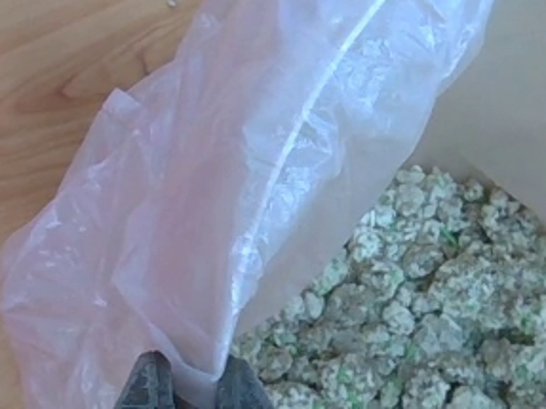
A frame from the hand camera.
Input: Order the surface at column 417, row 288 and the surface at column 533, row 113 by distance to the camera: which is closest?
A. the surface at column 533, row 113
B. the surface at column 417, row 288
Output: A. the surface at column 533, row 113
Input: Of the surface at column 341, row 331 and the surface at column 267, row 196, which has the smaller depth?
A. the surface at column 341, row 331
B. the surface at column 267, row 196
Output: B. the surface at column 267, row 196
Input: How much is the distance from the surface at column 417, row 288 to the surface at column 501, row 398?
A. 8.5 centimetres
B. 5.8 centimetres
Output: B. 5.8 centimetres
Input: How far apart, point to point, are the surface at column 341, row 331 and the surface at column 533, row 113?
A. 4.8 centimetres
B. 11.8 centimetres
C. 7.6 centimetres
D. 3.1 centimetres
Output: B. 11.8 centimetres
